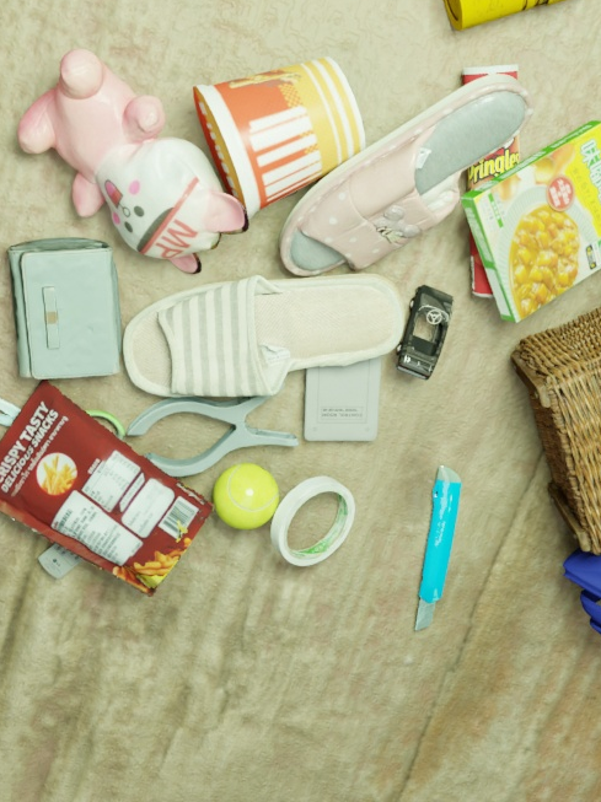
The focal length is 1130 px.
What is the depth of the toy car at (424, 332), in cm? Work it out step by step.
Opposite edges: (437, 290), (411, 374)
True size across the view ≈ 8.6 cm
Apparent size = √((437 - 411)² + (374 - 290)²) = 88 px
Depth = focal length · true size / apparent size = 1130 · 8.6 / 88 = 110.4 cm
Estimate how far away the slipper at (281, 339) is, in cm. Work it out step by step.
Opposite edges: (122, 338), (402, 334)
True size across the view ≈ 26.6 cm
Apparent size = √((402 - 122)² + (338 - 334)²) = 280 px
Depth = focal length · true size / apparent size = 1130 · 26.6 / 280 = 107.3 cm
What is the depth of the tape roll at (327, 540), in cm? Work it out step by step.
Opposite edges: (311, 477), (311, 565)
True size across the view ≈ 8.9 cm
Apparent size = 565 - 477 = 88 px
Depth = focal length · true size / apparent size = 1130 · 8.9 / 88 = 114.3 cm
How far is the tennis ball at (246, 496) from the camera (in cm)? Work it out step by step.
Opposite edges: (212, 496), (279, 496)
True size across the view ≈ 6.7 cm
Apparent size = 279 - 212 = 67 px
Depth = focal length · true size / apparent size = 1130 · 6.7 / 67 = 113.0 cm
